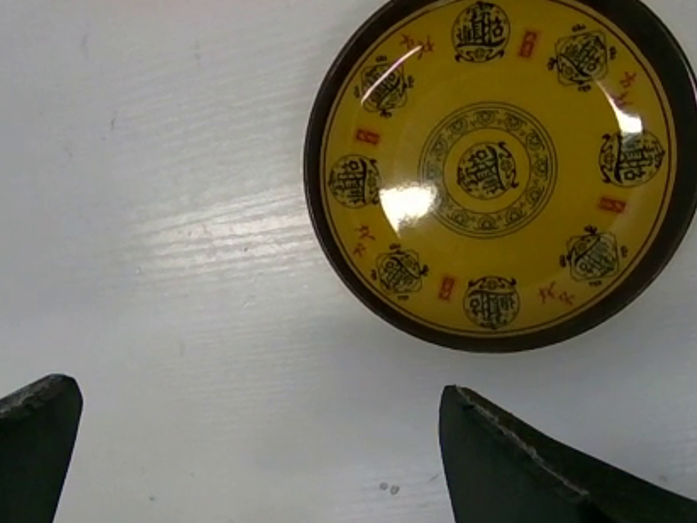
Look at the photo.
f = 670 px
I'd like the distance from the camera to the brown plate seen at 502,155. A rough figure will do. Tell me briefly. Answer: Around 11 inches.
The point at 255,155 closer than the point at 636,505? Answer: no
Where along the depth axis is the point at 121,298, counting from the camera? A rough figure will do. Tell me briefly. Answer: I'd say 12 inches.
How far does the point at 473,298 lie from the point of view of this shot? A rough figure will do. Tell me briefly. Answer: Depth: 11 inches.
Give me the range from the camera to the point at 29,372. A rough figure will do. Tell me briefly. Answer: Close to 12 inches.
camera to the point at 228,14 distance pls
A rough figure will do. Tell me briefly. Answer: Looks like 12 inches.
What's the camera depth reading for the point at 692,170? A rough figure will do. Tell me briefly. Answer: Looks like 10 inches.
